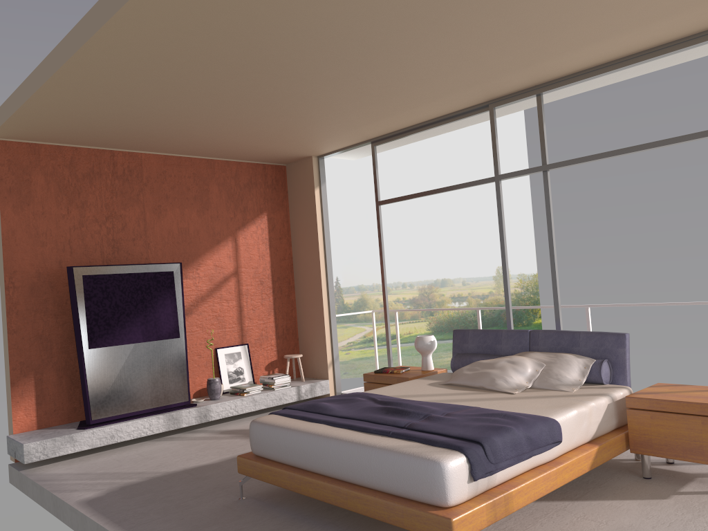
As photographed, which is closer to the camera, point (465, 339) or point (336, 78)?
point (336, 78)

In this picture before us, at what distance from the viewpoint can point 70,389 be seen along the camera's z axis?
20.6 ft

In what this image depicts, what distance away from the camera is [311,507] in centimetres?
412

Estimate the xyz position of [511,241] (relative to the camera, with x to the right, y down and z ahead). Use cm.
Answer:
(646, -98, 2520)

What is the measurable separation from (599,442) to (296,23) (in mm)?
3367

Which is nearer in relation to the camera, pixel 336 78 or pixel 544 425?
pixel 544 425

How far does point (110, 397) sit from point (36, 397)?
72cm

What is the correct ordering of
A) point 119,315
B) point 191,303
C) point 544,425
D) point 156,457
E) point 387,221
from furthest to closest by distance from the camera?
point 387,221 → point 191,303 → point 119,315 → point 156,457 → point 544,425

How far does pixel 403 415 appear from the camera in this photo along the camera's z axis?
3.91 meters

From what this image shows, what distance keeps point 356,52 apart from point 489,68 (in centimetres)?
123

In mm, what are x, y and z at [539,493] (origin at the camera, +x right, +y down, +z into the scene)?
(1052, 1291, 3475)

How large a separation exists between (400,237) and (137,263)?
61.3 ft

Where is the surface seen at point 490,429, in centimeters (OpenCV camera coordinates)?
(77, 92, 346)

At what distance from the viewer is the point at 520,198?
25277 millimetres

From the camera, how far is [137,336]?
6.35m

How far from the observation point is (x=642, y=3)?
4.00 metres

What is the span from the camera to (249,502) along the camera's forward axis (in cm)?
430

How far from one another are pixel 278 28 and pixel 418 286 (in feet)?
70.0

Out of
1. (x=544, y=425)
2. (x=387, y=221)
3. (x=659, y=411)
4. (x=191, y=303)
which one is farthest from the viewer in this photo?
(x=387, y=221)

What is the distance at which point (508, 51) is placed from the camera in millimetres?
4696

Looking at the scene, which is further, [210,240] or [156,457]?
[210,240]

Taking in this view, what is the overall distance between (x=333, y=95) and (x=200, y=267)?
2.98 m

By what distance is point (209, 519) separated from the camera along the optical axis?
13.2 feet
